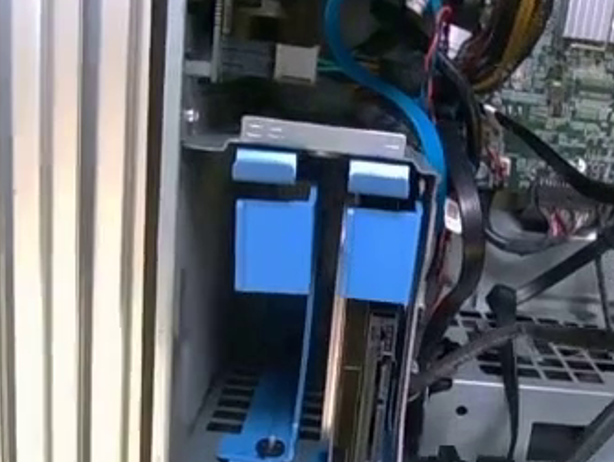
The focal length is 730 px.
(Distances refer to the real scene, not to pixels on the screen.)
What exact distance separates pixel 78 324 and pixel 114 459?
3.02 inches

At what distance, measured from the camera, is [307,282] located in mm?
206

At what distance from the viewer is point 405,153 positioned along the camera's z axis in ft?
0.647

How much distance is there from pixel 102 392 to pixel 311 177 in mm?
232

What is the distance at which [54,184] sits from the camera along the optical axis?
1.200 ft

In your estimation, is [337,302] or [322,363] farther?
[322,363]

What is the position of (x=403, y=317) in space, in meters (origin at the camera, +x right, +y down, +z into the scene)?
(0.029, 0.026, 0.214)

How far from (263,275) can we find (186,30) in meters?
0.067

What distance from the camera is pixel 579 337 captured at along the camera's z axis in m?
0.311

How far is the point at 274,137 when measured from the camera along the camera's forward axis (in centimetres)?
19.7

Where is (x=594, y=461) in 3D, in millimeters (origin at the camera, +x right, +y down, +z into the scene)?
(111, 89, 266)

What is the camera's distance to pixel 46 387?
389mm

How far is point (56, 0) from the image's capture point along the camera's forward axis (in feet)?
1.139

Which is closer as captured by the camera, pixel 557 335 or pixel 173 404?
pixel 173 404

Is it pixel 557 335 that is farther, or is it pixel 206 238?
pixel 557 335

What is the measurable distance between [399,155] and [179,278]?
6.8cm

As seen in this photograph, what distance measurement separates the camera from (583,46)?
30.8 cm

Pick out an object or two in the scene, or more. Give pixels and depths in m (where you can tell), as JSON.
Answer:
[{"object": "disk", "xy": [363, 383], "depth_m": 0.217}, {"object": "blue cable", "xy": [409, 107]}]
